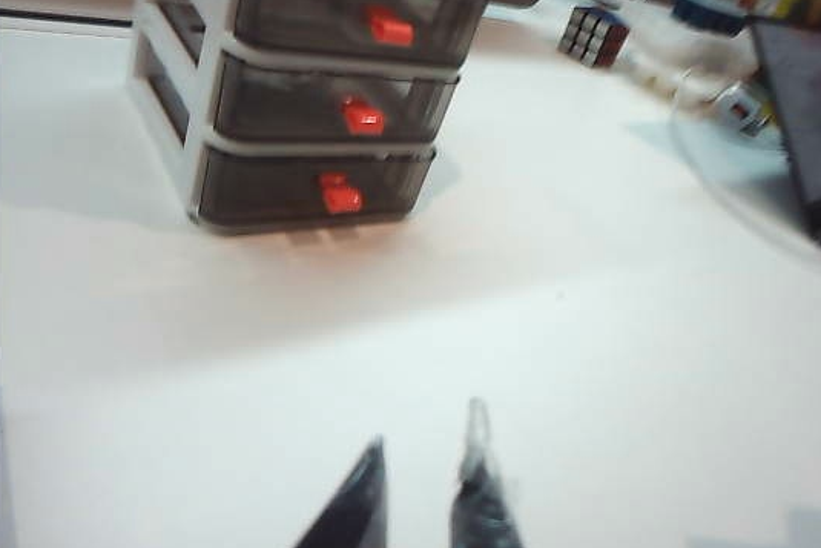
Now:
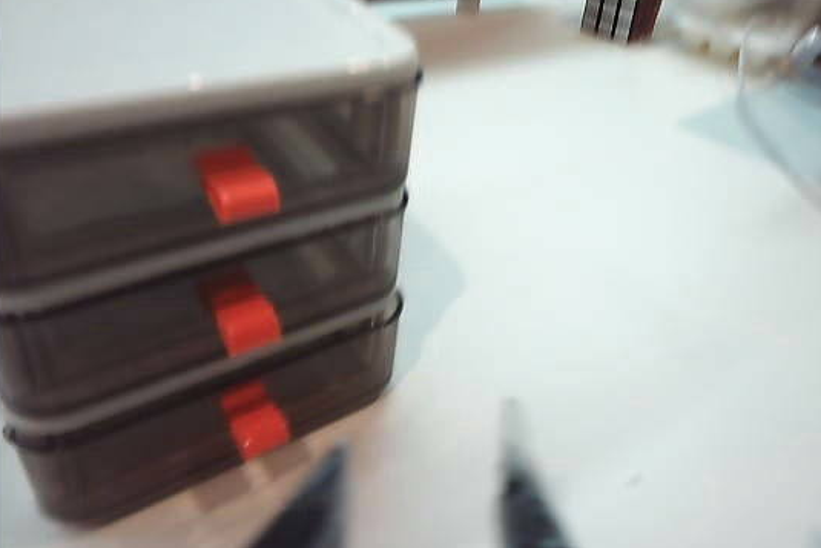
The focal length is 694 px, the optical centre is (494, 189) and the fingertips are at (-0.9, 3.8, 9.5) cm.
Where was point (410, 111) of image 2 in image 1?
[477, 18]
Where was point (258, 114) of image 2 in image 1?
out of view
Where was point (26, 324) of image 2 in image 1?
[247, 70]
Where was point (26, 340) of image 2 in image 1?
[241, 80]
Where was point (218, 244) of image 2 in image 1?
[356, 63]
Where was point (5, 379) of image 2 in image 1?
[220, 105]
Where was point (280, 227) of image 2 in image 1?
[392, 66]
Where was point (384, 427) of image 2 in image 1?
[405, 235]
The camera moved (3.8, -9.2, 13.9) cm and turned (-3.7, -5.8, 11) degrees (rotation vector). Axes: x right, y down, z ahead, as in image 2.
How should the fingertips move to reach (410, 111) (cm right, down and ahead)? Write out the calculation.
Match in image 1: (477, 18)
Lens distortion: small
Without the rotation = (477, 18) rotated by (3.7, 5.8, -11) degrees = (510, -30)
Parallax in y = -30 - 111 = -141 px
Pixels from centre = -30 - 189 = -219 px
Depth = (focal length × move down - pixels from centre × move ahead) / parallax = (694 × (-9.2) - (-219) × 13.9) / (-141) = (-6384.8 - (-3044.1)) / (-141) = -3340.7 / (-141) = 23.7 cm
Right of the camera = (x - centre x) × depth / focal length = (410 - 494) × 23.7 / 694 = -2.9 cm
Down from the camera = (y - centre y) × depth / focal length = (111 - 189) × 23.7 / 694 = -2.7 cm
Offset = (right, down, depth) - fingertips = (-2.9, -2.7, 23.7) - (-0.9, 3.8, 9.5) = (-2.0, -6.5, 14.2) cm
If I closed now, would that point be between the fingertips? no
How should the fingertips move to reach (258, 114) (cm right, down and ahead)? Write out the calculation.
Match in image 1: out of view, so can't triangulate
Estimated depth ≈ 20.1 cm
Right of the camera = (x - centre x) × depth / focal length = (258 - 494) × 20.1 / 694 = -6.8 cm
Down from the camera = (y - centre y) × depth / focal length = (114 - 189) × 20.1 / 694 = -2.2 cm
Offset = (right, down, depth) - fingertips = (-6.8, -2.2, 20.1) - (-0.9, 3.8, 9.5) = (-5.9, -6.0, 10.6) cm
If I closed now, would that point be between the fingertips? no
